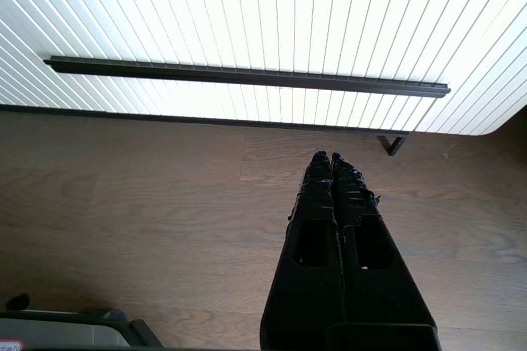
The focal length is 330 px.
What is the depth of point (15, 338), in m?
0.379
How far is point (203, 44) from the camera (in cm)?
44.5
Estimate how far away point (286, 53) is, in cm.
45.0
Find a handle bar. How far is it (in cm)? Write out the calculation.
Position in the image: (248, 77)
Edges: (45, 63), (450, 90)
Apparent size = sqrt((450 - 45)^2 + (90 - 63)^2) = 406 px
Real size: about 60.2 cm
Depth = focal length * real size / apparent size = 330 * 60.2 / 406 = 48.9 cm
